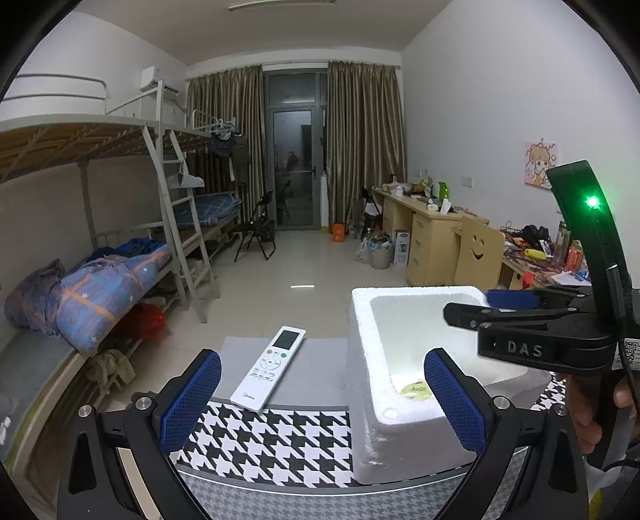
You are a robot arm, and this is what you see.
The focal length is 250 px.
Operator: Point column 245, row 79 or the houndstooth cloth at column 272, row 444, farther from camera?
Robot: Point column 245, row 79.
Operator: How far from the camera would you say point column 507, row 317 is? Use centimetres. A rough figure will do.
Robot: ~11 cm.
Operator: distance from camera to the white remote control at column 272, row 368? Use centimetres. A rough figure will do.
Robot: ~36 cm.
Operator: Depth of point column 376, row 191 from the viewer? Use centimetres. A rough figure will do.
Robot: ~305 cm.
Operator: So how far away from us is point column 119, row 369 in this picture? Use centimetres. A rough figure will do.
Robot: ~100 cm.
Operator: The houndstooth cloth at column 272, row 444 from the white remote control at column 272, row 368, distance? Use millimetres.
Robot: ~123 mm.
